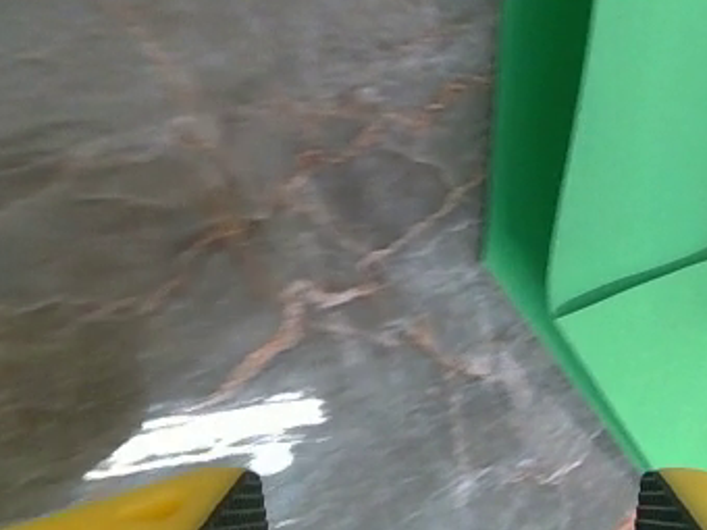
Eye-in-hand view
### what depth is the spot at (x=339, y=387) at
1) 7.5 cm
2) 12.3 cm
2)

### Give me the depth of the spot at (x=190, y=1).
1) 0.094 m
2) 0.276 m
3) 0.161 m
1)

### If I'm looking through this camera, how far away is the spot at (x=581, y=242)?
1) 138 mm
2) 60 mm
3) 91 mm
1)

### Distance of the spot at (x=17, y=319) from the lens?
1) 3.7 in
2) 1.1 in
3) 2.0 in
1)

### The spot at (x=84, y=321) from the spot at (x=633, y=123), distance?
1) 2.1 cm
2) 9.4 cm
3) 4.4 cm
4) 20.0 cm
2)

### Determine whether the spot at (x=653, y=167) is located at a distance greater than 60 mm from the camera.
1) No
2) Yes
2)

